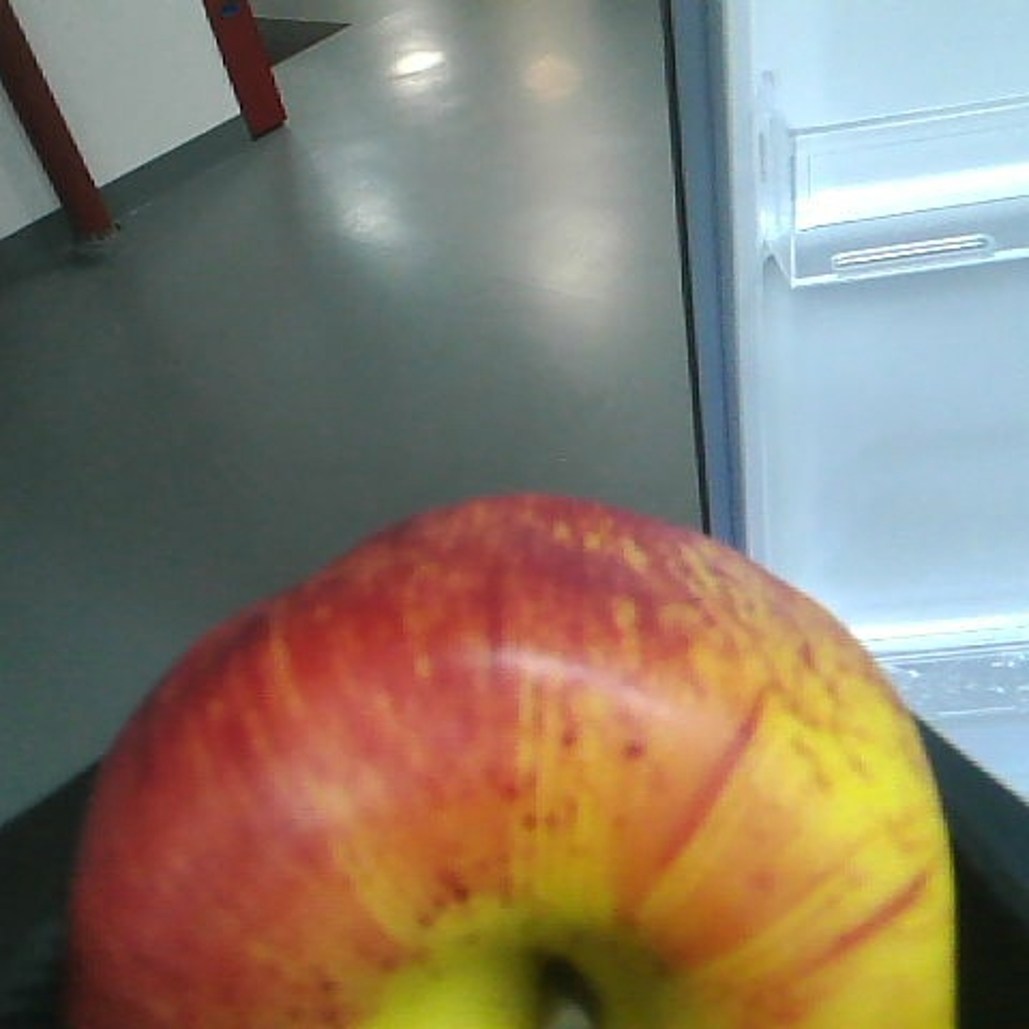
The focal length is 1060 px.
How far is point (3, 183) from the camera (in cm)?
316.8
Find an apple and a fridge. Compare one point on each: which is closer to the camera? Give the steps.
Apple: at (541, 762), depth ≈ 7.0 cm
Fridge: at (961, 209), depth ≈ 56.9 cm
Comparison: 7.0 < 56.9
Closer to the camera: apple
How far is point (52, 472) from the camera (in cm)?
252.9
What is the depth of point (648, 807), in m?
0.071
